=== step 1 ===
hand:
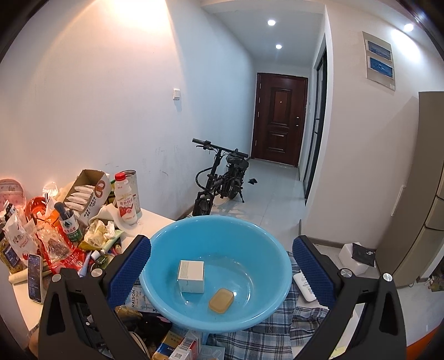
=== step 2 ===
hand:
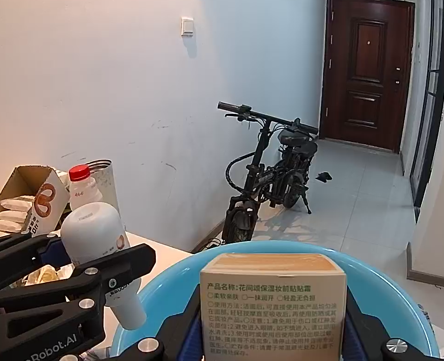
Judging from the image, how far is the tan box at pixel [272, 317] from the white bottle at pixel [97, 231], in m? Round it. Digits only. 0.1
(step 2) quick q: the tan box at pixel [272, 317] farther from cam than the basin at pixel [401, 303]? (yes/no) no
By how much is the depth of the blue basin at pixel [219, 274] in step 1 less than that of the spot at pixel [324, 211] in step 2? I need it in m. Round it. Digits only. 1.7
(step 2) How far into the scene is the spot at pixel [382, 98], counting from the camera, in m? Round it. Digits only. 3.2
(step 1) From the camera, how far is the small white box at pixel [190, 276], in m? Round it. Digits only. 0.3
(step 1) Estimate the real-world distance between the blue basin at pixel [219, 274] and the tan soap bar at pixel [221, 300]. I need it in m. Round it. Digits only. 0.1
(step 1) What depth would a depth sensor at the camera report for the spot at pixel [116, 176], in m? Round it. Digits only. 0.5
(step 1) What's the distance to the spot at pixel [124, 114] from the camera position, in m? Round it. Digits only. 0.9
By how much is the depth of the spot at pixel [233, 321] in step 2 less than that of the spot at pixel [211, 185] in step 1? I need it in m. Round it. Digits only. 1.4
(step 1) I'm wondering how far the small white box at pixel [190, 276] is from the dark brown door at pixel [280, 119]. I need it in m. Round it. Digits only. 3.8
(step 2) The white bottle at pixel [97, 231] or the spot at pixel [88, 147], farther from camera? spot at pixel [88, 147]
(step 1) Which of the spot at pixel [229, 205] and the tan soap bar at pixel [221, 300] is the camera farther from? spot at pixel [229, 205]
